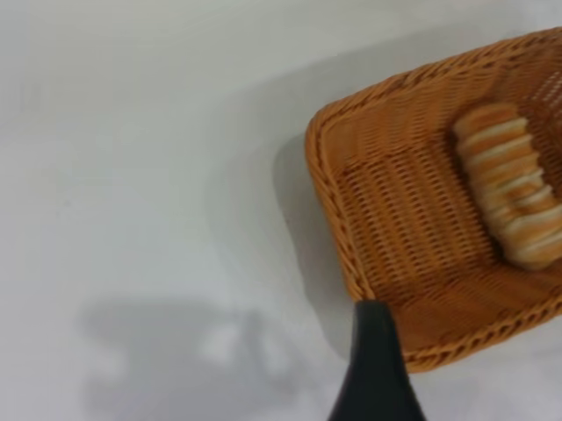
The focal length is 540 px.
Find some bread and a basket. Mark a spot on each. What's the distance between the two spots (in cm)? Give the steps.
Bread: at (514, 196), depth ≈ 40.8 cm
Basket: at (386, 227), depth ≈ 42.6 cm
Offset across the image ≈ 9.5 cm
Depth offset = 42.6 - 40.8 = 1.8 cm
Distance = √(offset across the image² + depth offset²) = √(9.5² + 1.8²) = 9.7 cm
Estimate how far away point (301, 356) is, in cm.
41.2
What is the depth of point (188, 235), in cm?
41.6
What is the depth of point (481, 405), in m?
0.086
